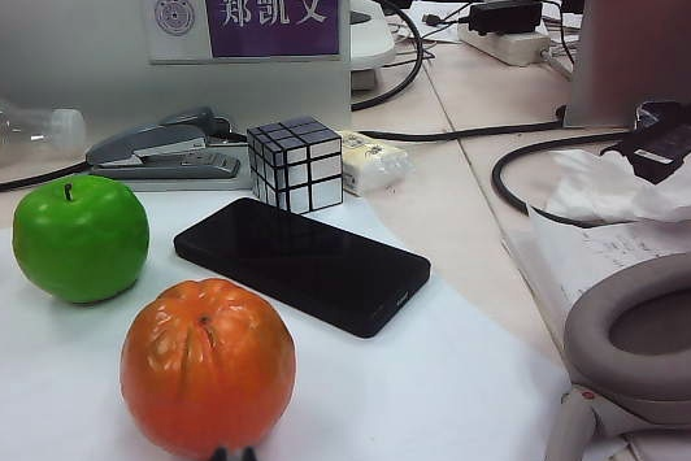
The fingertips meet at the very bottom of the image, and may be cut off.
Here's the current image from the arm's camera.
Do we move right or left to line up with the black phone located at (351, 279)?
Answer:
right
What is the projected distance from the fingertips to the black phone along the approach direction (cm)?
Answer:
around 23.1 cm
lateral offset of the black-and-white grid cube from the gripper fingers (cm)?
Answer:
right 0.6 cm
Along the gripper's pointing direction, would the apple located at (79, 227) lie beyond a 10 cm advance? Yes or no?
Answer:
yes
How should I move, left or right, to get my gripper in line with the apple located at (79, 227)?
Answer:
left
What is the remaining forward travel for the fingers to reach the black-and-white grid cube (cm)?
Answer:
around 33.8 cm
